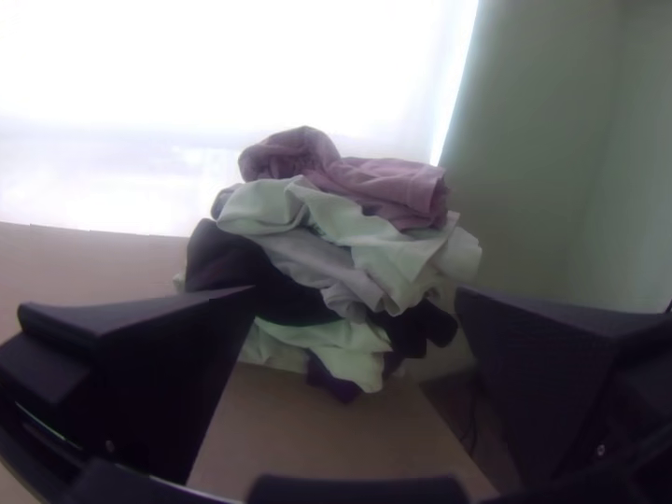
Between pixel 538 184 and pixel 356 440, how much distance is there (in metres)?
1.07

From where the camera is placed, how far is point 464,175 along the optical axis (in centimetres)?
86.1

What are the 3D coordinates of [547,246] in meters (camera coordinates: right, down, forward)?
(0.887, 0.002, 1.144)

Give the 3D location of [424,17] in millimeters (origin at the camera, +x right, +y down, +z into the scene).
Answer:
(199, -541, 577)

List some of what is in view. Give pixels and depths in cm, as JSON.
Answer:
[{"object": "pink cloth", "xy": [350, 177], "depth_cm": 31.1}]

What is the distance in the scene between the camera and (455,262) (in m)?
0.28

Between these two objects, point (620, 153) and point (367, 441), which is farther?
point (620, 153)

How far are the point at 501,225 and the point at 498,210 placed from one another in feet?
0.22

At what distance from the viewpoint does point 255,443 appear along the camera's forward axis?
0.804ft

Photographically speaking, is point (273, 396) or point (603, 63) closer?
point (273, 396)

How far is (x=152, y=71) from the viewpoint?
47.4 centimetres

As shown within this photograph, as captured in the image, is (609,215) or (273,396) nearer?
(273,396)

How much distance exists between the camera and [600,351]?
41mm

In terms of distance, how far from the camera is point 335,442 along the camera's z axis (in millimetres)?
264

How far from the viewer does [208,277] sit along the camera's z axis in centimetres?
30.4

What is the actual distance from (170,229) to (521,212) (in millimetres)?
1088

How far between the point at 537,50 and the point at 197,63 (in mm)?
970

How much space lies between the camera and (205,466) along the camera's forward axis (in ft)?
0.69
